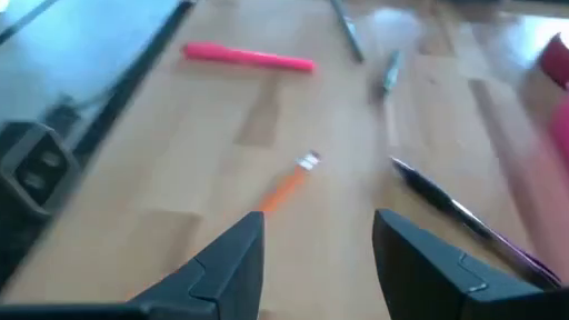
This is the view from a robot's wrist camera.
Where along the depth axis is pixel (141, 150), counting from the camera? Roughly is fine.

0.27 meters

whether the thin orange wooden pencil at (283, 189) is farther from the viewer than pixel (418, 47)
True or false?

false

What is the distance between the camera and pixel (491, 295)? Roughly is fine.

0.06 meters

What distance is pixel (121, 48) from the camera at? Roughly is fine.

0.37 meters

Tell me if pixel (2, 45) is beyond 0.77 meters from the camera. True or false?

false

